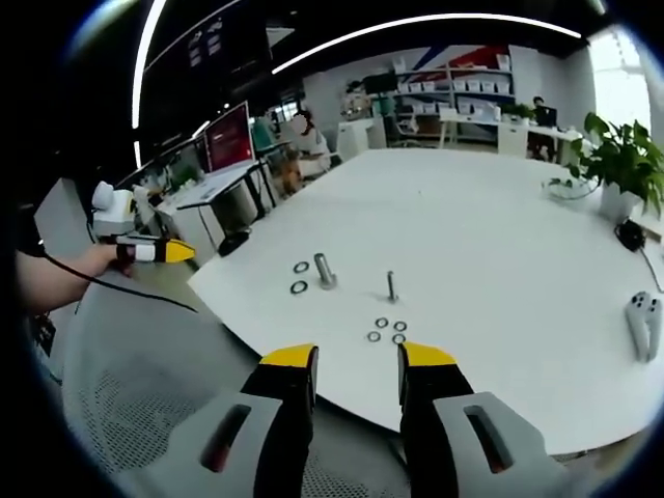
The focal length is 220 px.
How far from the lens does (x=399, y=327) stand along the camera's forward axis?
0.978ft

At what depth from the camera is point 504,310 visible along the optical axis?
10.35 inches

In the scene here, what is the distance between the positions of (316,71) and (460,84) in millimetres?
3504

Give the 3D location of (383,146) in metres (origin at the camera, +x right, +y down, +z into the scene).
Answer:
(0.661, -1.933, 3.767)

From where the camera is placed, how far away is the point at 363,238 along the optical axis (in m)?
0.501

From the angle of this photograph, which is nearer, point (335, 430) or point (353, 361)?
point (335, 430)

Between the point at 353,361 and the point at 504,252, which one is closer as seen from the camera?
the point at 353,361

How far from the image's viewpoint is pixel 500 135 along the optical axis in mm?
1957

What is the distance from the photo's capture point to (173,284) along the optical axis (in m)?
1.865

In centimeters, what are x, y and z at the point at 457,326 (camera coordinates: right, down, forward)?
(15.5, 10.8, 27.2)

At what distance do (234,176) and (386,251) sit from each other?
0.598 meters

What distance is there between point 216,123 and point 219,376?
972 mm

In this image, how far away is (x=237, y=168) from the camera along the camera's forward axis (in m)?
0.772

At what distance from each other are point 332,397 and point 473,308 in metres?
0.237

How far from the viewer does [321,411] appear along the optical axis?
0.219 metres

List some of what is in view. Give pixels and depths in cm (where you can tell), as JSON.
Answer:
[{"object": "thin stud", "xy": [391, 286], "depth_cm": 32.1}, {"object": "potted plant", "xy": [620, 161]}, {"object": "small washers", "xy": [382, 323], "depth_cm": 31.1}, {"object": "white game controller", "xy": [645, 316]}, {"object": "table", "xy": [498, 208], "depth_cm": 47.9}, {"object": "fatter bolt", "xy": [326, 271], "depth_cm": 37.8}]

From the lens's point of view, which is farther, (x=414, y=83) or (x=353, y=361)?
(x=414, y=83)

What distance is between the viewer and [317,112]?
4.692m
